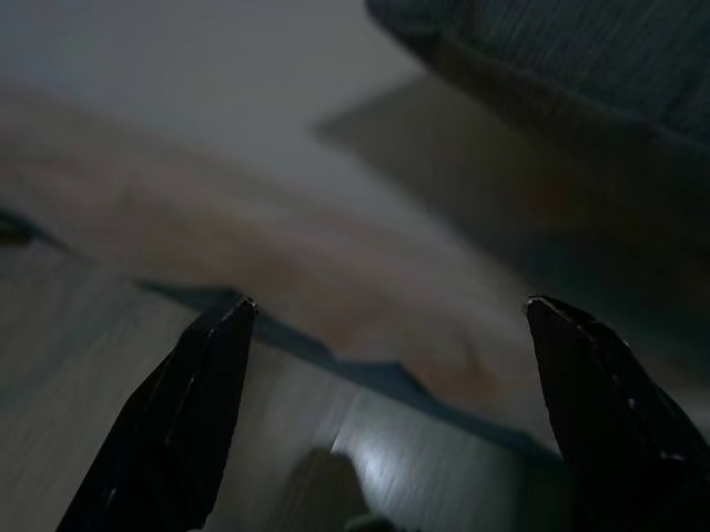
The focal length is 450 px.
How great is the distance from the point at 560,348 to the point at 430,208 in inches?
6.07

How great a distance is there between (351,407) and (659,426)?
570 millimetres

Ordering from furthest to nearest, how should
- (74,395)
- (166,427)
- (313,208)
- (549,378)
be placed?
1. (74,395)
2. (313,208)
3. (549,378)
4. (166,427)

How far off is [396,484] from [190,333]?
1.870 feet

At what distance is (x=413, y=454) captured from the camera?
1.947 ft

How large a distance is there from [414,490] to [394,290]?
0.432m

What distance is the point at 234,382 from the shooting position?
0.097 meters

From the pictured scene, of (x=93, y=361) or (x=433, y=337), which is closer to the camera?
(x=433, y=337)

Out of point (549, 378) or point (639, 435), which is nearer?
point (639, 435)

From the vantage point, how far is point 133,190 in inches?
10.93

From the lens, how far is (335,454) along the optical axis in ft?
1.920

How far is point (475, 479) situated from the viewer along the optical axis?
23.12 inches

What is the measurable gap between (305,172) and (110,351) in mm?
484

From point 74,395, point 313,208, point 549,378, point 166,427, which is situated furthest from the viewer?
point 74,395

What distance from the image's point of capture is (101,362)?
597mm

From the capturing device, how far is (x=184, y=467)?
0.232 ft

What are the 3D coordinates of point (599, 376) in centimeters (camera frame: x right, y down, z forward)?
(4.2, 1.9, 7.8)

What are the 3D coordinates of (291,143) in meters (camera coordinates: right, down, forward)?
(-0.040, -0.074, 0.275)

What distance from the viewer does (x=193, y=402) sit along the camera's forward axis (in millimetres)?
73

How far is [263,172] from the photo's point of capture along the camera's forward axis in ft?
0.869

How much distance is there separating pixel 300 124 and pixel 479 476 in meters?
0.516

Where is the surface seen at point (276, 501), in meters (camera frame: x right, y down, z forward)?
(-0.100, 0.295, 0.558)

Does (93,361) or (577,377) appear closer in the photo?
(577,377)
